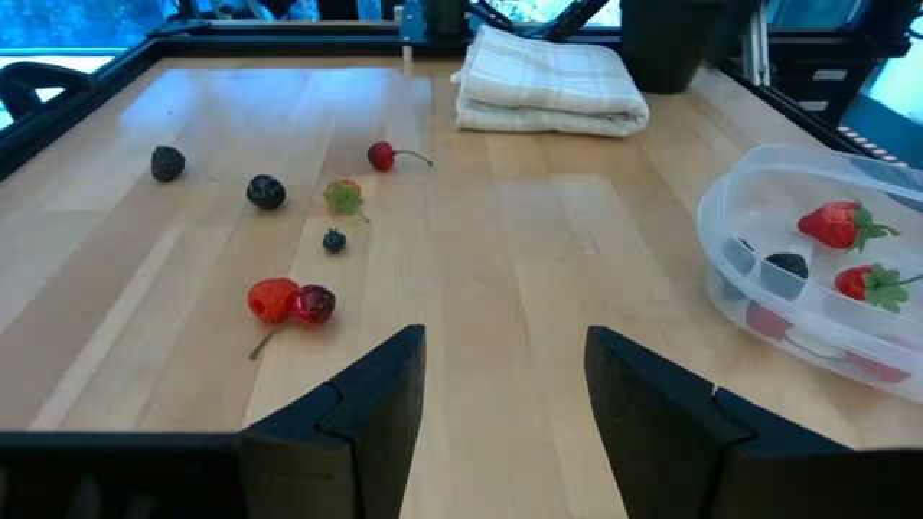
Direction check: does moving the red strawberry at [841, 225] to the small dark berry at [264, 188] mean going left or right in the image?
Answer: Left.
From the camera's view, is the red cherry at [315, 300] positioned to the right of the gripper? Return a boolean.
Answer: False
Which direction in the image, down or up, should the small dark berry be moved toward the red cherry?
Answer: Down.
